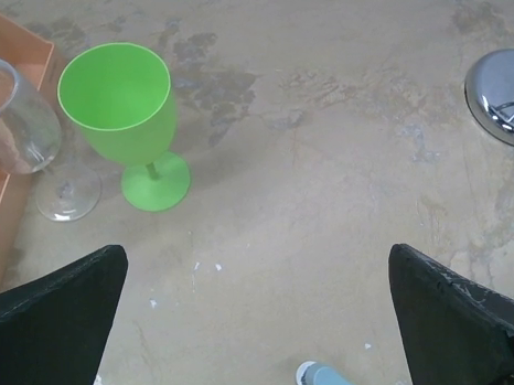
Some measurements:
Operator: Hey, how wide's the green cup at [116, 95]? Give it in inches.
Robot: Around 2.9in, I'd say.
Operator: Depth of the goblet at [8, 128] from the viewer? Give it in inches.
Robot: 11.9in or so.
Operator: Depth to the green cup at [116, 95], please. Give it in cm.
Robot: Maybe 37.2cm.
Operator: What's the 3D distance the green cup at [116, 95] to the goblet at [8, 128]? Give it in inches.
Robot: About 3.7in, straight-line.
